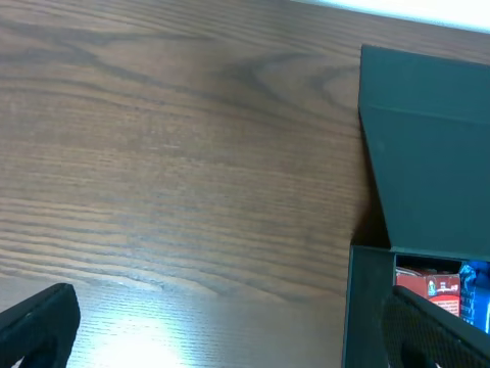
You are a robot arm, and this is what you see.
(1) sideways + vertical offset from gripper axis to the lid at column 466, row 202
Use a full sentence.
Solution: The in-plane displacement from the gripper axis to the lid at column 466, row 202 amounts to 0.245m right and 0.093m down.
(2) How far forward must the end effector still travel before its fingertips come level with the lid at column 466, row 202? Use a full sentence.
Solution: Depth-wise, along the approach, the lid at column 466, row 202 lies in front of the fingers by 0.224m.
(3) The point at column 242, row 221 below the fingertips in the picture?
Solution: No.
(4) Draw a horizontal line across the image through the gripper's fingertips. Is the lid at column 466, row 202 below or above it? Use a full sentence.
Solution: In the image, the lid at column 466, row 202 is above the gripper's fingertips.
